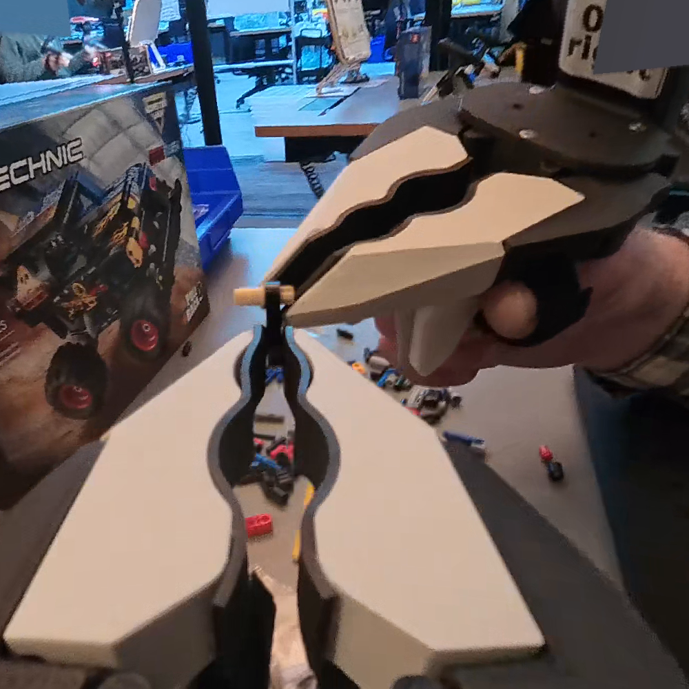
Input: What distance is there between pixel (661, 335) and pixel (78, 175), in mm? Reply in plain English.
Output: The segment joining pixel (661, 335) and pixel (78, 175) has a length of 317 mm.
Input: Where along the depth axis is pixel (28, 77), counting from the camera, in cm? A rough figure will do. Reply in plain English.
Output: The depth of pixel (28, 77) is 320 cm.
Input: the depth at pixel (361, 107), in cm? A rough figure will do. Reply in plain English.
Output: Pixel (361, 107) appears at a camera distance of 186 cm.
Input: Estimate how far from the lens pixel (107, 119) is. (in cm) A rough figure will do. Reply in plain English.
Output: The distance between the lens and pixel (107, 119) is 34 cm.
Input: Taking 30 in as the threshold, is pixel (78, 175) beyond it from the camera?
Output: nope
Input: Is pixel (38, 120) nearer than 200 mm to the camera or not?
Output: nope
